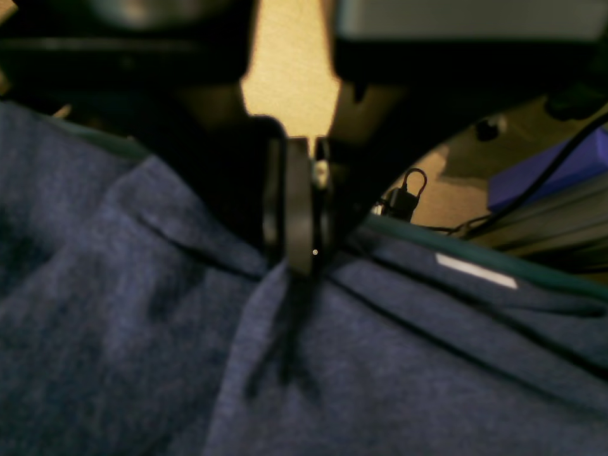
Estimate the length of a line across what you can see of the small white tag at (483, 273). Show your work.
Physical size ~ 3.6 cm
Opposite edges: (435, 257), (517, 285)
Apparent size = sqrt((517 - 435)**2 + (285 - 257)**2) = 87 px
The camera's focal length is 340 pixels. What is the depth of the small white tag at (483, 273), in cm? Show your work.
Depth = focal length * physical size / apparent size = 340 * 3.6 / 87 = 14.1 cm
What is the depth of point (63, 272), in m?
0.102
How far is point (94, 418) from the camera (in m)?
0.094
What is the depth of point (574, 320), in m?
0.143
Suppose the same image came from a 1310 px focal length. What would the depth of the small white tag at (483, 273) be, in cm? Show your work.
Depth = focal length * physical size / apparent size = 1310 * 3.6 / 87 = 54.2 cm
